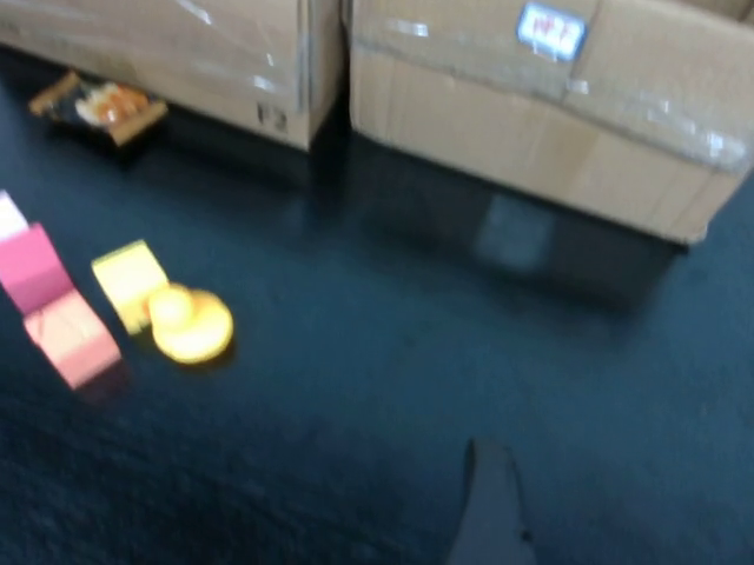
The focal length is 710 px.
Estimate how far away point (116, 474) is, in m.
0.42
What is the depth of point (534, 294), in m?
0.52
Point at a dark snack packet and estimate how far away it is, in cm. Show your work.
Position in the image: (119, 111)
Opposite edges: (49, 88), (150, 127)
Size in pixels = sqrt((150 - 49)**2 + (127 - 88)**2) = 108 px
Physical size ~ 8.6 cm
Depth = focal length * physical size / size in pixels = 710 * 8.6 / 108 = 56.5 cm
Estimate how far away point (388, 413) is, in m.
0.46
